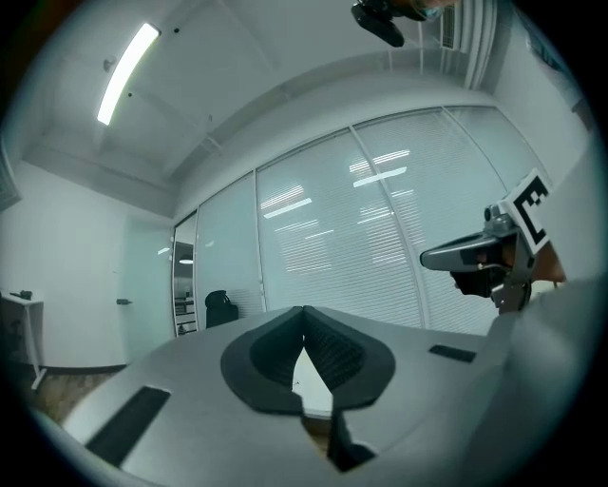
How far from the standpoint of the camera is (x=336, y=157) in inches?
45.89

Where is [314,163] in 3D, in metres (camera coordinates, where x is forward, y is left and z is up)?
(1.236, -0.102, 0.730)

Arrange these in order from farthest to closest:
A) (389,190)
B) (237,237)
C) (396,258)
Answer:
(237,237)
(389,190)
(396,258)

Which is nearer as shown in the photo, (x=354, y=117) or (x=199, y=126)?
(x=354, y=117)

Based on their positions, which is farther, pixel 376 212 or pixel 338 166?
pixel 338 166

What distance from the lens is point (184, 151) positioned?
177.3cm

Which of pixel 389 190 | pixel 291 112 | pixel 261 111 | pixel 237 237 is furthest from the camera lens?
pixel 261 111

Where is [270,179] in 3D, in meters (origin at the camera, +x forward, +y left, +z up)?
(1.395, 0.349, 0.644)

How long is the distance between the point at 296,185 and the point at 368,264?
0.903 metres

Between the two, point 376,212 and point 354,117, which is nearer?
point 376,212

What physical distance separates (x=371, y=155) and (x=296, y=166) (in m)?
0.696

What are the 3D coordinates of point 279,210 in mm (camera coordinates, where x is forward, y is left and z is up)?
(1253, 216, 275)

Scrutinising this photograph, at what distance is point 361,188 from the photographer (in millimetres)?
1023

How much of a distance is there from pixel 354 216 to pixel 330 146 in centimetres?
78.2

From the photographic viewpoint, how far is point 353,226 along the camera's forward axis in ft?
3.232

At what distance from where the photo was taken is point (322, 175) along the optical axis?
1.174 m

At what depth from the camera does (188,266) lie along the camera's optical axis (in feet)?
7.480

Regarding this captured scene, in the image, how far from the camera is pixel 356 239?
960 millimetres

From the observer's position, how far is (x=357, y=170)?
1064 millimetres

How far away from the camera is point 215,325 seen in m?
1.074

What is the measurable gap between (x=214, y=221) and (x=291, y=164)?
3.805 ft

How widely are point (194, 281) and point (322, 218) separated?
5.819 feet

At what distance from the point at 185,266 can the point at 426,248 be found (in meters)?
3.392
